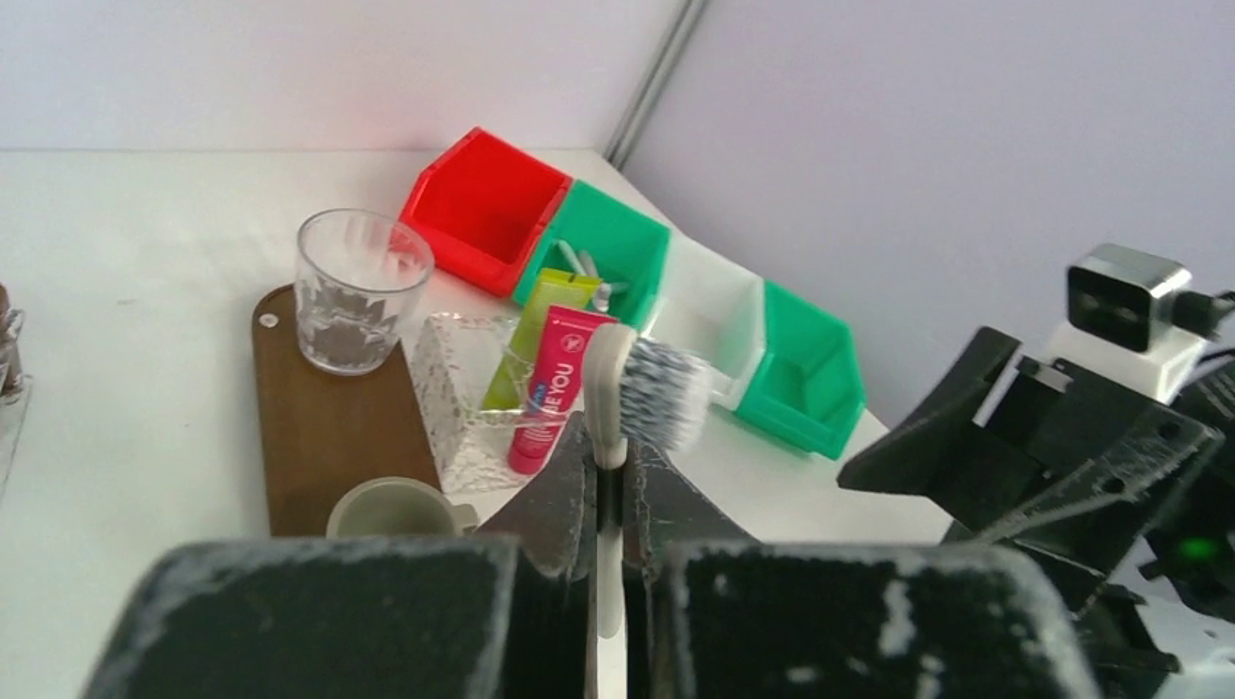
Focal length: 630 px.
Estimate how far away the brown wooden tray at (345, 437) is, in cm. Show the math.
True size ≈ 9.8 cm
Edge pixels: (259, 414), (415, 400)
Apparent size = √((415 - 259)² + (414 - 400)²) = 157 px
Distance = focal length · true size / apparent size = 630 · 9.8 / 157 = 39.3 cm
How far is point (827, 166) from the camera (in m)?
0.803
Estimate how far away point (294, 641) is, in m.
0.031
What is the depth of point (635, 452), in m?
0.116
